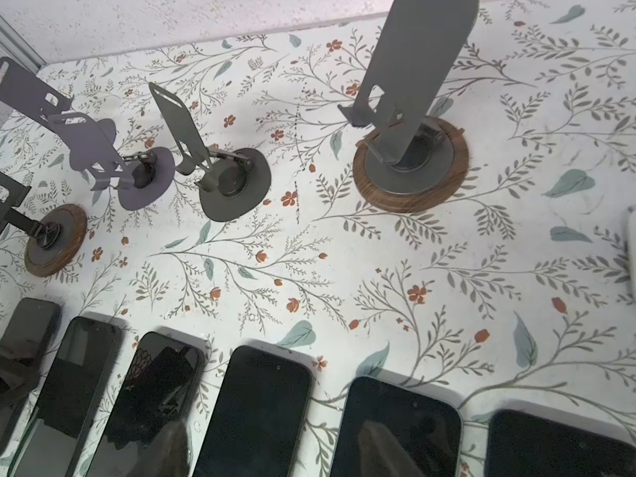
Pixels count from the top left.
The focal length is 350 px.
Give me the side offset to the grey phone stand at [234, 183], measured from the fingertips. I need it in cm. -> 3.7 cm to the left to line up with the grey phone stand at [234, 183].
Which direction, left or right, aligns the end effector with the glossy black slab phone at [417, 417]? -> For the glossy black slab phone at [417, 417], it's right.
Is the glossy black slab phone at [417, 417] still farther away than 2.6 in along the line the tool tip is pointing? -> Yes.
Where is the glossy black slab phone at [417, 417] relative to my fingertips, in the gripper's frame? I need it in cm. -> Measured from the fingertips in the gripper's own frame, the glossy black slab phone at [417, 417] lies 9.2 cm to the right, 10.1 cm down and 8.7 cm forward.
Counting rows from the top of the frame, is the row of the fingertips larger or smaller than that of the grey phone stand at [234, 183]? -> The row number is larger for the fingertips.
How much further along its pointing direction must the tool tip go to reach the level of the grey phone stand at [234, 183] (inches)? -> 11.4 in in the pointing direction.
